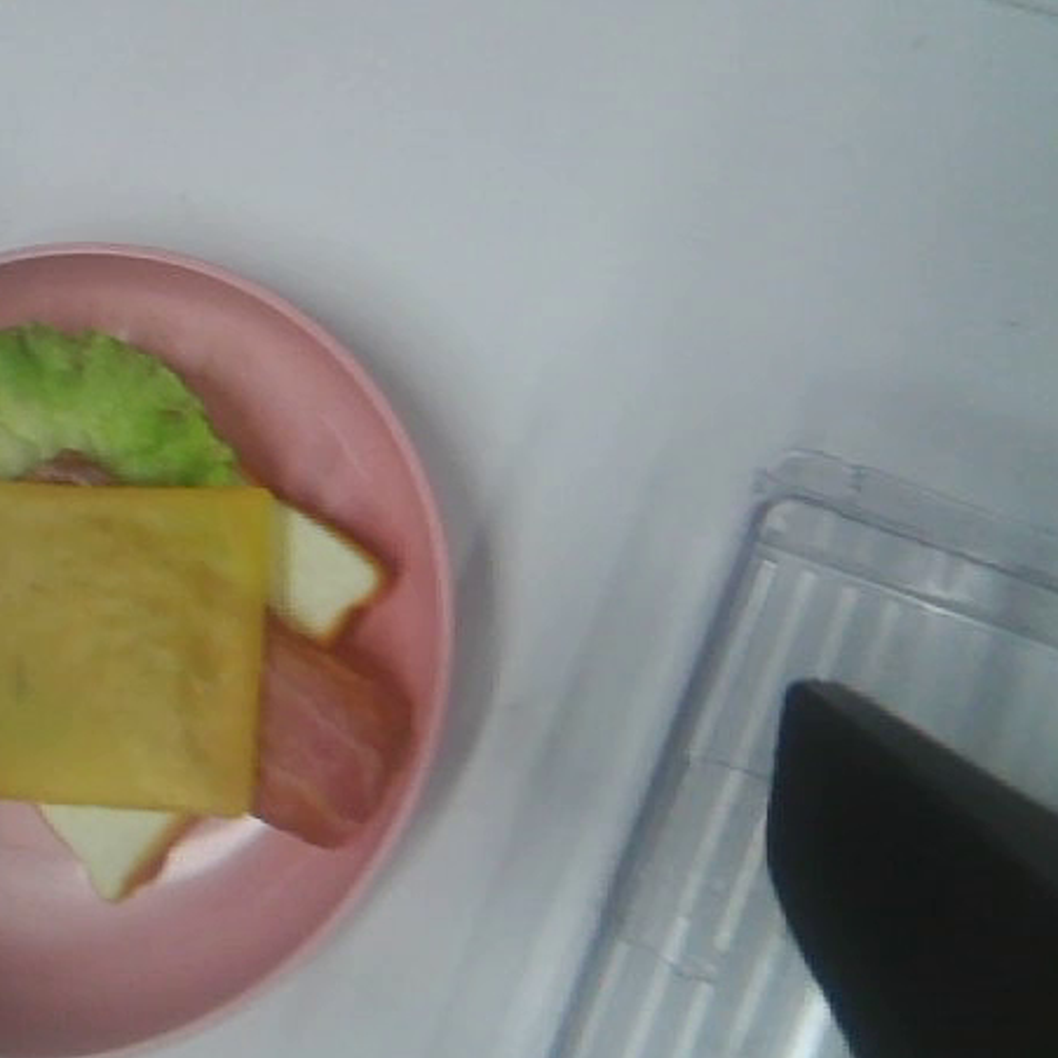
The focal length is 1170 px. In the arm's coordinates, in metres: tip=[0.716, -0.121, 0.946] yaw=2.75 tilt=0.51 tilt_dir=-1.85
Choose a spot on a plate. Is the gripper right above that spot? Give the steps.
Plate: at (76, 974)
Spot straight below the gripper: (379, 706)
Gap right in the image ≈ -0.078 m
Gap up in the image ≈ -0.069 m
Image right, in the arm's axes = (cos(yaw), sin(yaw)) = (cos(2.75), sin(2.75)) = (-0.924, 0.382)
Image up, in the arm's axes = (-sin(yaw), cos(yaw)) = (-0.382, -0.924)
Move = gap right · image right + gap up · image up = -0.078 · (-0.924, 0.382) + (-0.069) · (-0.382, -0.924) = (0.098, 0.034) m
Target = tip + move = (0.716, -0.121) + (0.098, 0.034) = (0.814, -0.087) m
Distance to move = √(0.098² + 0.034²) = 0.104 m
Lined up (within 0.02 m)? 0.104 ≥ 0.02, so no
